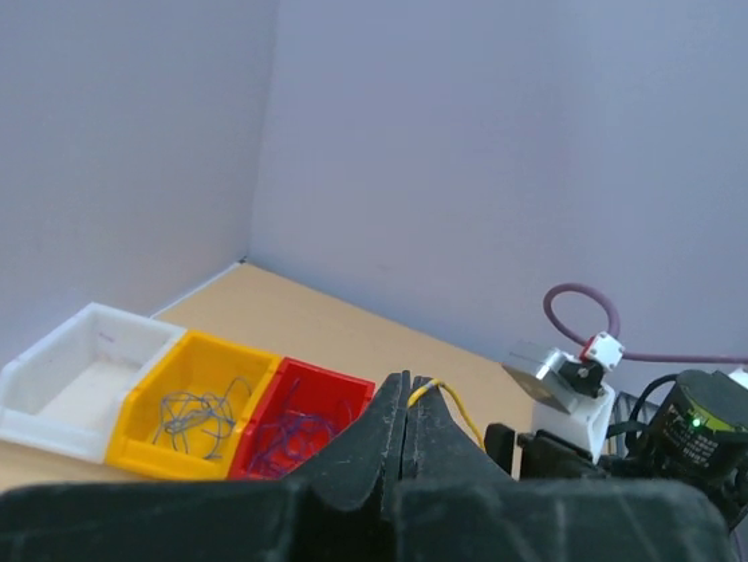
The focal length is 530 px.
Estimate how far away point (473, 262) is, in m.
0.890
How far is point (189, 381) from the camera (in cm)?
64.4
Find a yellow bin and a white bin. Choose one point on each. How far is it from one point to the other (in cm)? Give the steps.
Yellow bin: pixel (165, 420), depth ≈ 59.3 cm
White bin: pixel (63, 389), depth ≈ 60.1 cm
Offset across the image ≈ 12.8 cm
Depth offset = 60.1 − 59.3 = 0.8 cm
Distance = √(offset across the image² + depth offset²) = √(12.8² + 0.8²) = 12.8 cm
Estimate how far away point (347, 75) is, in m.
0.806
